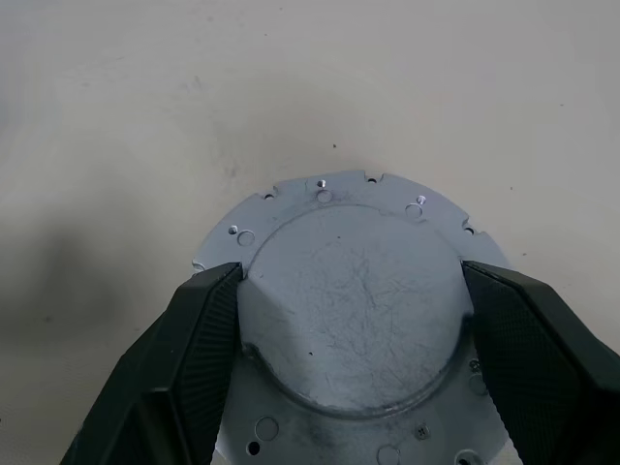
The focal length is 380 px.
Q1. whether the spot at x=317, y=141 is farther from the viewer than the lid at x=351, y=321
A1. yes

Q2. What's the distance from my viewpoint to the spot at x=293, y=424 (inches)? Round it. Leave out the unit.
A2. 3

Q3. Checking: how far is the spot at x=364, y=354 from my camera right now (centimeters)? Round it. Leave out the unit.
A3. 8

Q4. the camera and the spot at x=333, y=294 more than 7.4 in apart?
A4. no

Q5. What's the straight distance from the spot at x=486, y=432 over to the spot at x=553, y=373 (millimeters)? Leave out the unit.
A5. 26

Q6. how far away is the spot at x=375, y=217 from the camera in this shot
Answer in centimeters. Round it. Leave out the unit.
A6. 10

